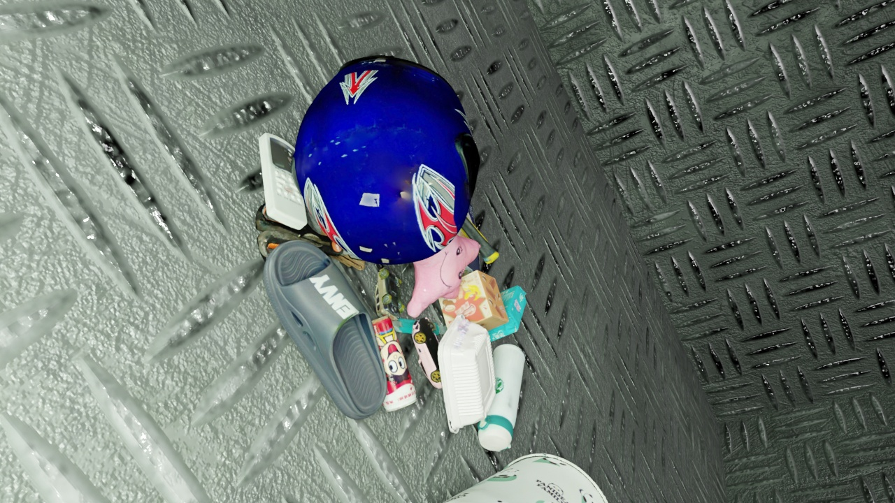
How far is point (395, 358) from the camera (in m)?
0.915
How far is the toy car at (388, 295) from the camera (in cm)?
102.4
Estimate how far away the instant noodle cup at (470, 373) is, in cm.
109.0
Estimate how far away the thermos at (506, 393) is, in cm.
121.4
